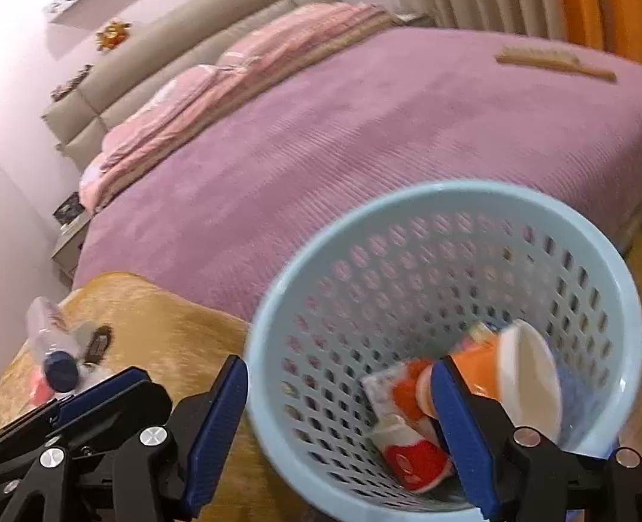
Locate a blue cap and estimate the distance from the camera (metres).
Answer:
[61,372], 0.278 metres

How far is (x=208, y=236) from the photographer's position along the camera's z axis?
2.568ft

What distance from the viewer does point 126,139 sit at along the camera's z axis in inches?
56.86

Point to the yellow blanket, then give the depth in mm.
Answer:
[151, 322], 304 mm

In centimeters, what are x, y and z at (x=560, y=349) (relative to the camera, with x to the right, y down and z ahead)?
(22.0, 8.0, 28.2)

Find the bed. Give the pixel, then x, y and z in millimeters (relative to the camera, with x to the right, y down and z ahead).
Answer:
(343, 136), at (50, -293, 835)

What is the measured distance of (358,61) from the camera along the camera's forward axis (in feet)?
4.172

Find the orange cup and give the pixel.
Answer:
(486,370)

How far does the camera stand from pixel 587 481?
2.23 inches

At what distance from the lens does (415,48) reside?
3.803ft

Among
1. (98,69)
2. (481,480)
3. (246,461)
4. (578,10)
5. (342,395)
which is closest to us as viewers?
(481,480)

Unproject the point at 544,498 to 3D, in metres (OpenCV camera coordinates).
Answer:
(0.044, 0.047, 0.052)

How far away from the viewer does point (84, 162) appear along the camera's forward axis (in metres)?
1.812

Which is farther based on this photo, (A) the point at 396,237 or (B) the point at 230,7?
(B) the point at 230,7

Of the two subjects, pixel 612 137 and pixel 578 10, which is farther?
pixel 578 10

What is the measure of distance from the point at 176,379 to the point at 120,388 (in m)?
0.091

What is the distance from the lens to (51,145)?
1.827 m

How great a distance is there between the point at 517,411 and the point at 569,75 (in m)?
0.859

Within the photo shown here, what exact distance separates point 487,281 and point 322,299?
0.166m

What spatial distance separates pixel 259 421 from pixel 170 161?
1409 mm

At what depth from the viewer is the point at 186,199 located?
999 mm
